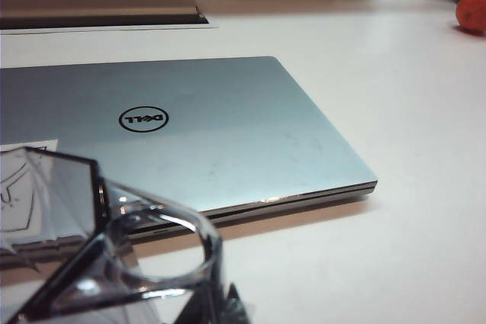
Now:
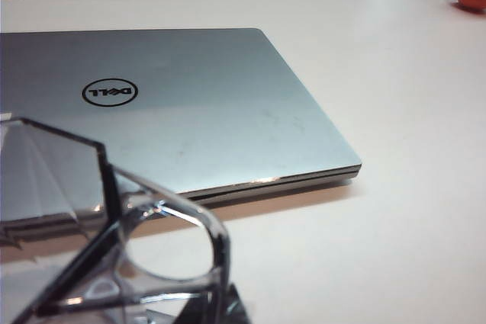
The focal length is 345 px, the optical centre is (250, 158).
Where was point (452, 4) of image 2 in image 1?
[454, 27]
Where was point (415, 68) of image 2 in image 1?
[422, 89]
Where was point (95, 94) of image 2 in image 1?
[131, 121]
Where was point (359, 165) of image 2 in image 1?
[375, 182]
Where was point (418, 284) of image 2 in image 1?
[435, 292]
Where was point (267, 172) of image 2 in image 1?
[290, 190]
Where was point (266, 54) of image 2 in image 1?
[282, 80]
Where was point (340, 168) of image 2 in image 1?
[357, 185]
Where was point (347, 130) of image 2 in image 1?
[361, 150]
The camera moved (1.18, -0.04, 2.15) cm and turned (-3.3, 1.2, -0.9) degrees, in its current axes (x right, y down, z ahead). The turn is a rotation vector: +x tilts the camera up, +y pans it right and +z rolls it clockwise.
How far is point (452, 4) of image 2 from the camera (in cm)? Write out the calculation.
In image 1: (454, 27)
Lens distortion: small
Without the rotation = (454, 27) rotated by (3.3, -1.2, 0.9) degrees = (451, 9)
Shift in y = 9 - 4 = 5 px, too small to triangulate
Estimated depth ≈ 62.3 cm
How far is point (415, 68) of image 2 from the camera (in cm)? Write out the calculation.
In image 1: (422, 89)
Lens distortion: small
Without the rotation = (422, 89) rotated by (3.3, -1.2, 0.9) degrees = (416, 72)
Shift in y = 72 - 68 = 4 px, too small to triangulate
Estimated depth ≈ 40.7 cm
